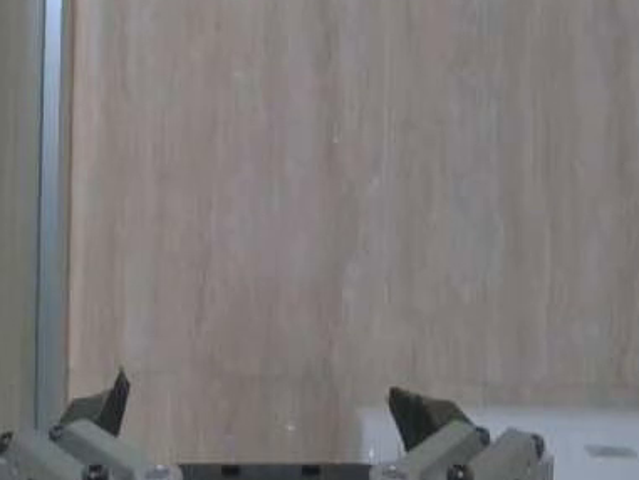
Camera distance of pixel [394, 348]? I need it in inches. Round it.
approx. 27 inches
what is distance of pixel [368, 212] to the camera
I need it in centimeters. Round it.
approx. 70 centimeters
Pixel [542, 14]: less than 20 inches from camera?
no
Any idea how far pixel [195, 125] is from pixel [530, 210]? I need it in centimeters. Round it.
approx. 43 centimeters
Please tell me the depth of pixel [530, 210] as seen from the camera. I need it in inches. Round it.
approx. 28 inches
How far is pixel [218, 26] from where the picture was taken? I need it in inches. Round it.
approx. 28 inches
